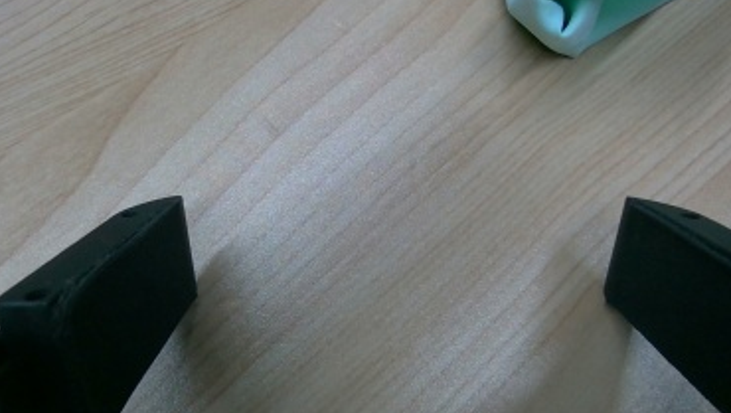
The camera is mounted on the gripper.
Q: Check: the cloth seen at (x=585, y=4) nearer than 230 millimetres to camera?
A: yes
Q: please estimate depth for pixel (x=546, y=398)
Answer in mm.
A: Somewhere near 86 millimetres.
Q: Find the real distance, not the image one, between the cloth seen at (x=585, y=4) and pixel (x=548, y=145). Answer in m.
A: roughly 0.037 metres
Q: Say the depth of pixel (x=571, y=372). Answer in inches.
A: Roughly 3.5 inches.
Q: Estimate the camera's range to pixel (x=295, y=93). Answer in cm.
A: 11.8 centimetres or so.
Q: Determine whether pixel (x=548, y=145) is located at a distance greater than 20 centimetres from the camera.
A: no
